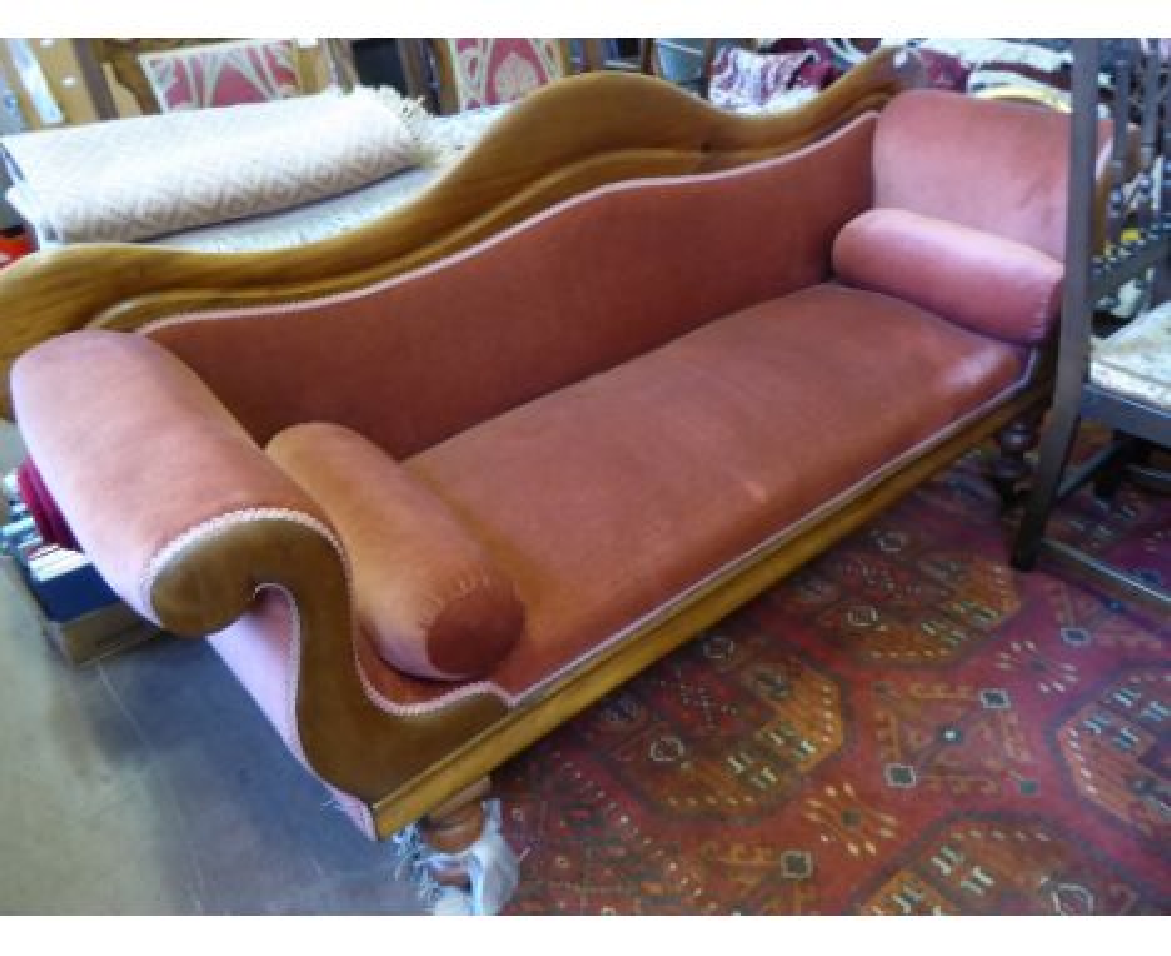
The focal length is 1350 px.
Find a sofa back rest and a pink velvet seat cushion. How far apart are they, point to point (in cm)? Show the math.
Sofa back rest: at (534, 301), depth ≈ 263.7 cm
Pink velvet seat cushion: at (696, 456), depth ≈ 247.1 cm
Difference across the image ≈ 43.1 cm
Depth difference = 263.7 − 247.1 = 16.6 cm
Distance = √(difference across the image² + depth difference²) = √(43.1² + 16.6²) = 46.2 cm
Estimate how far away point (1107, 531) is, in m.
2.921
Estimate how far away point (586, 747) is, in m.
2.564
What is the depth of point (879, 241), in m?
2.953
